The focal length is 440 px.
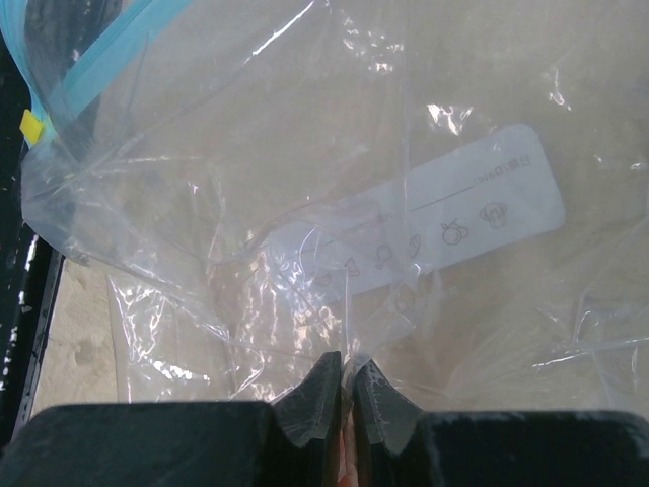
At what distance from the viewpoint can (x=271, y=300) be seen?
197mm

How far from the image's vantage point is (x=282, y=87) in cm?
20.4

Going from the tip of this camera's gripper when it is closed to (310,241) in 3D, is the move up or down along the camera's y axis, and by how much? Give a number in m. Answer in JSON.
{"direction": "up", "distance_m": 0.038}

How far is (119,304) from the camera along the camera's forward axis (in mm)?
217

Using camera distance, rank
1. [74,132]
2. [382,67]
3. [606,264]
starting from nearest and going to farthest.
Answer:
1. [606,264]
2. [382,67]
3. [74,132]

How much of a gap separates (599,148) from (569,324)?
7.2 cm

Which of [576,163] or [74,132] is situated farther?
[74,132]

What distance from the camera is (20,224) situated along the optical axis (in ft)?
0.77

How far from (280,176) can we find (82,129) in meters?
0.11

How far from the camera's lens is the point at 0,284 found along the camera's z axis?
9.30 inches

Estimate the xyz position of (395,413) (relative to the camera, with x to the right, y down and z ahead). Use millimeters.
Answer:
(14, 34, 86)

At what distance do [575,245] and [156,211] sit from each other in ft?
0.61

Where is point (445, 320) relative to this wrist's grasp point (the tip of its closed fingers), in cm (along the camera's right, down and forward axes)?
(4.3, -0.6, 3.5)

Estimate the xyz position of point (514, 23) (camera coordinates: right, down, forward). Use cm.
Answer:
(8.0, -9.2, 18.0)

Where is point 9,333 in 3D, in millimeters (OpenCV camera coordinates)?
(-161, 46, 234)

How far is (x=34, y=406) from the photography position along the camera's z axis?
0.23 meters

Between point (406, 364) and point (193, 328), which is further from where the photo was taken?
point (193, 328)

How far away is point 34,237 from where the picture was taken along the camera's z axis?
0.763 ft

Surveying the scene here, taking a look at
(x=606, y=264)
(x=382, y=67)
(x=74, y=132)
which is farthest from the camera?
(x=74, y=132)

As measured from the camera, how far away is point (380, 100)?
0.632ft

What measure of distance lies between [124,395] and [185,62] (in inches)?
6.39

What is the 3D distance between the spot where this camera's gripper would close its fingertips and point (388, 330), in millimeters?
44

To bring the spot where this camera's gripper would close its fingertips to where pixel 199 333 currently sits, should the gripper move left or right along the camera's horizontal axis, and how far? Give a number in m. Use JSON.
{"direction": "left", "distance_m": 0.065}

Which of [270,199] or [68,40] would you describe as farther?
[68,40]

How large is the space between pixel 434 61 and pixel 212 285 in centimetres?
13.9

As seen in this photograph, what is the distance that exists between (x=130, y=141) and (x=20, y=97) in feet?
0.23

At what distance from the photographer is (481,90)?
0.18m
